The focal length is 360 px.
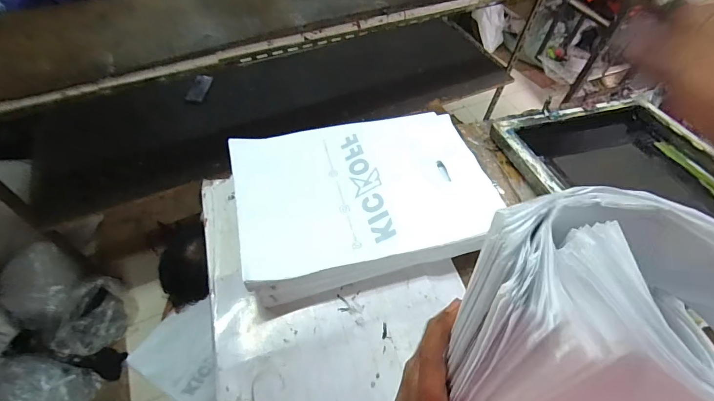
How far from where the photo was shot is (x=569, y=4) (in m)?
2.177

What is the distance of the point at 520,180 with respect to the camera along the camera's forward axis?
2.926 feet

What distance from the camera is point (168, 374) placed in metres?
1.327

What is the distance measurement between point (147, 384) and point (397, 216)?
1.205 meters

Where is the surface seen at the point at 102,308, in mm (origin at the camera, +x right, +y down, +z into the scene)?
(-980, 417, 1406)

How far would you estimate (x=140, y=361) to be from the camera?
1342mm

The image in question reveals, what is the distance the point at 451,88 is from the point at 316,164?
3.504 ft

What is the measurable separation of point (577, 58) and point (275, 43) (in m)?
2.170

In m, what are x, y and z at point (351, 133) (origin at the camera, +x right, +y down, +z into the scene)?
(-0.012, -0.161, 0.874)

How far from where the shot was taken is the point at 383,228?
27.98 inches

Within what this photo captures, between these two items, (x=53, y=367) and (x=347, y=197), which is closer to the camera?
(x=347, y=197)

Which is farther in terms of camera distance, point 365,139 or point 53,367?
point 53,367

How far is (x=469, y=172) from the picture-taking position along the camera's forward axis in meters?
0.822

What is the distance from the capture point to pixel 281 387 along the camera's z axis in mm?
591

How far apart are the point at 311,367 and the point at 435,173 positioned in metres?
0.469

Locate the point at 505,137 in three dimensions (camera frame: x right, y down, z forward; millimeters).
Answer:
(371, -158, 910)

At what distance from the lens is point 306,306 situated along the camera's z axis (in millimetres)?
670

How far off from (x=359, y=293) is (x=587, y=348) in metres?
0.559

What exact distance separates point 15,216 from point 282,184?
4.433 ft

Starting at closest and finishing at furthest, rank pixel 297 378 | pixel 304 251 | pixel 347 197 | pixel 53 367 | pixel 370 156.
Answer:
pixel 297 378
pixel 304 251
pixel 347 197
pixel 370 156
pixel 53 367

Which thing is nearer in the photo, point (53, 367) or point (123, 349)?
point (53, 367)

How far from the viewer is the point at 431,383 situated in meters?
0.285

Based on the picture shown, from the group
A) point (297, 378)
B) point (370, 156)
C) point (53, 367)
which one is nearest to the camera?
point (297, 378)
